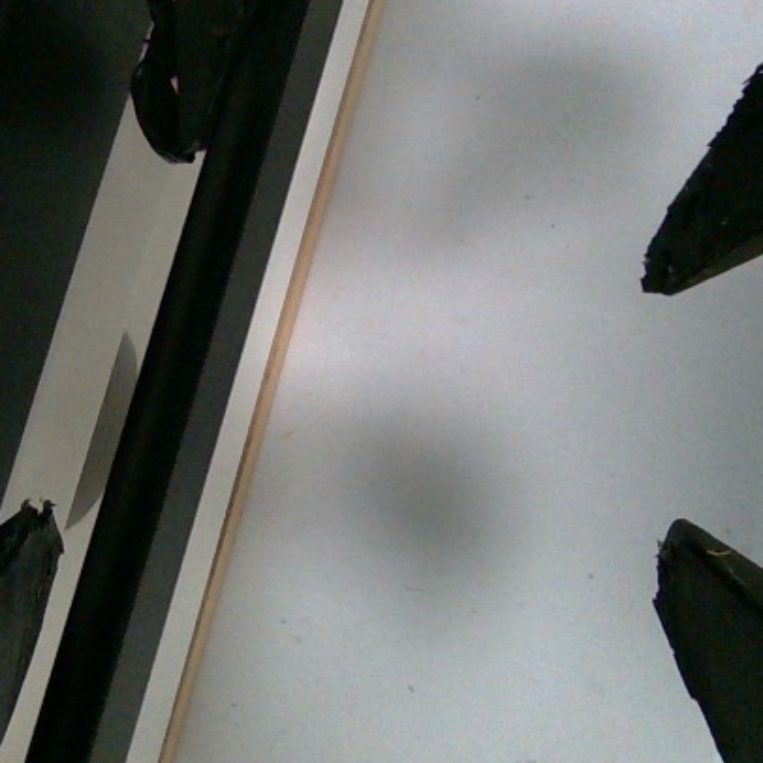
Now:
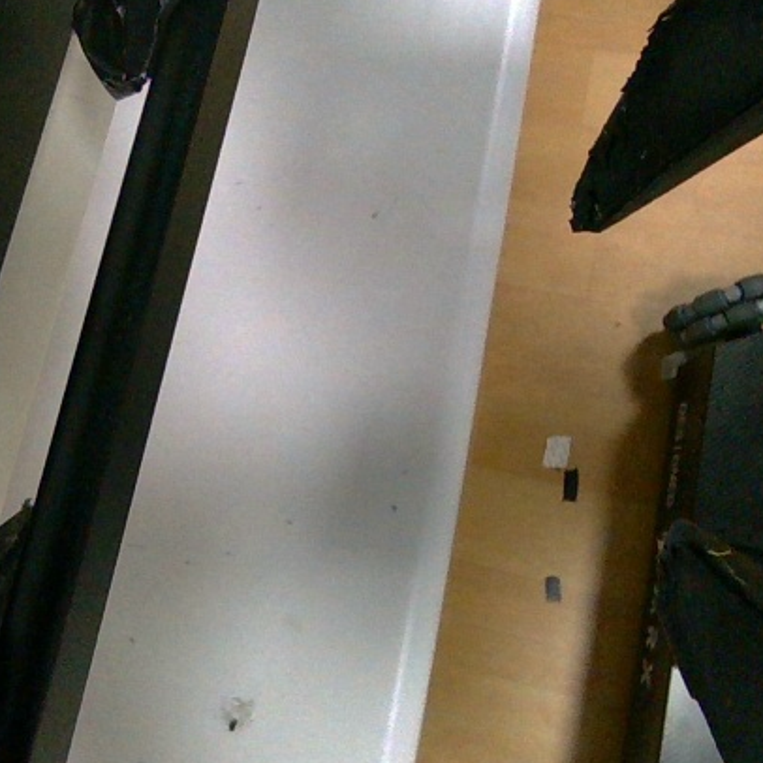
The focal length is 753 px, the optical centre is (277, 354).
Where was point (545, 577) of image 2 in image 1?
hidden
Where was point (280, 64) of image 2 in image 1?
[573, 66]
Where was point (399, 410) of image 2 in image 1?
[721, 461]
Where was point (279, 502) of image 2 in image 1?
[579, 554]
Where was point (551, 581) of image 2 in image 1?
hidden
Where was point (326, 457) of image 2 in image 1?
[634, 508]
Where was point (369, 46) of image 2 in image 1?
[678, 45]
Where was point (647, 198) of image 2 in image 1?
on the gripper
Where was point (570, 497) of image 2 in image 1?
hidden
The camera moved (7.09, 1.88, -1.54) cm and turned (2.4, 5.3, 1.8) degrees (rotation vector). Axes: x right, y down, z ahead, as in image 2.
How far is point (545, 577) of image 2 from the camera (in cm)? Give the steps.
Match in image 1: hidden, so can't triangulate
Estimated depth ~ 91.2 cm
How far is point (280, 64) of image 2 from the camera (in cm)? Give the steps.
Match in image 1: (573, 66)
Lens distortion: small
With the camera's turn undone = (573, 66) rotated by (-2.4, -5.3, -1.8) degrees = (483, 102)
Parallax in x = 483 - 280 = 203 px
Pixels from centre = 483 - 277 = 206 px
Depth = (focal length * move right - pixels from centre * move ahead) / parallax = (753 * 7.09 - 206 * (-1.54)) / 203 = (5338.77 - (-317.24)) / 203 = 5656.01 / 203 = 27.9 cm
